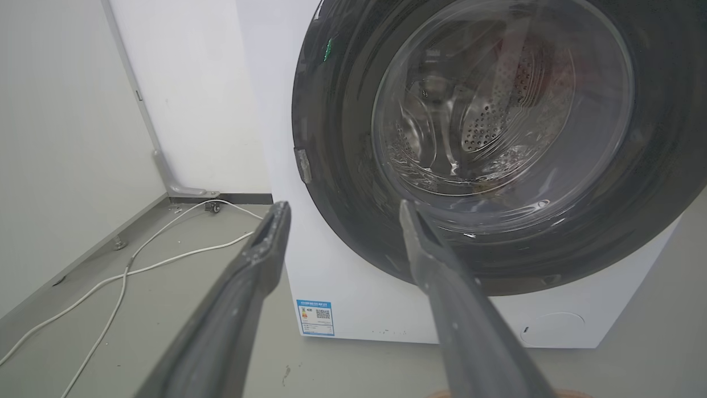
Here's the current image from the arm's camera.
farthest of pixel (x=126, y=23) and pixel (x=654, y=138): pixel (x=126, y=23)
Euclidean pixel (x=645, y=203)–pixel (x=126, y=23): 128.6 centimeters
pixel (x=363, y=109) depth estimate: 34.6 centimeters
